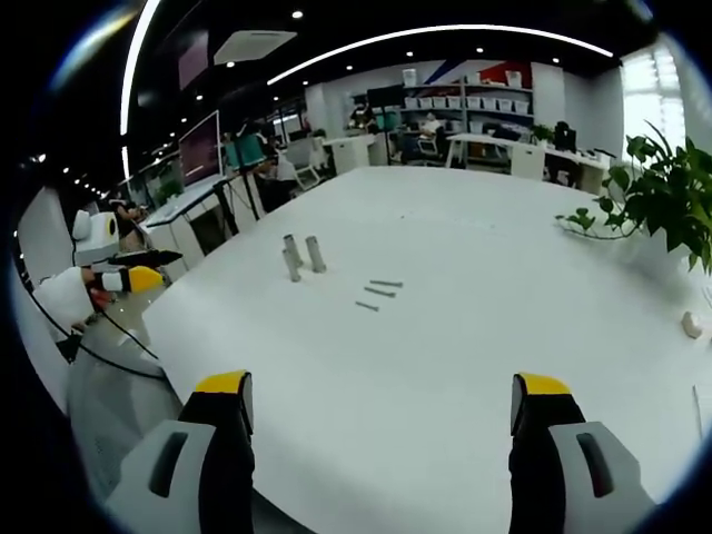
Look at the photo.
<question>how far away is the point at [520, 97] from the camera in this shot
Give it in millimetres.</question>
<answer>3114</answer>
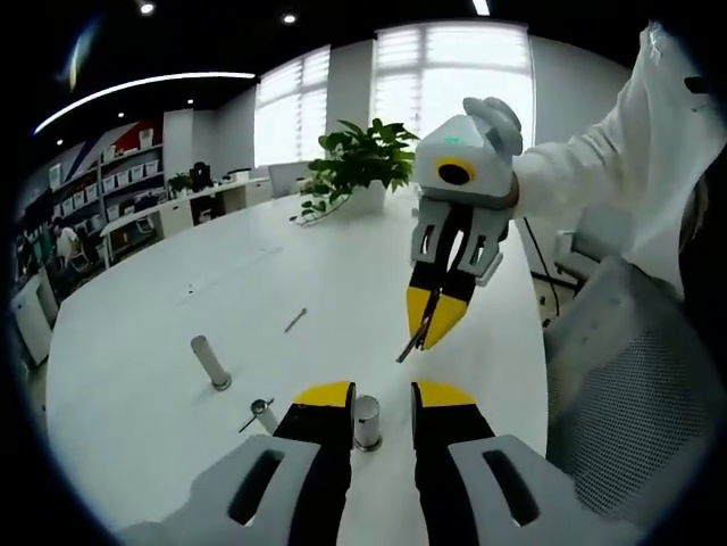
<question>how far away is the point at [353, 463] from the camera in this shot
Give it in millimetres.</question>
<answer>155</answer>
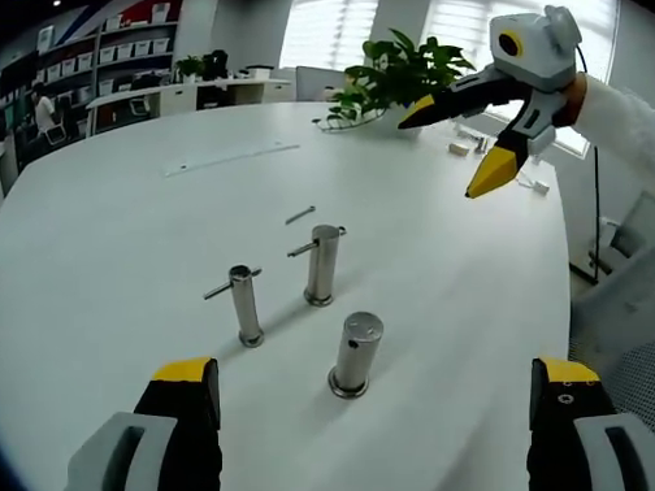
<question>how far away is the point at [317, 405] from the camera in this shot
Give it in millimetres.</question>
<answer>151</answer>
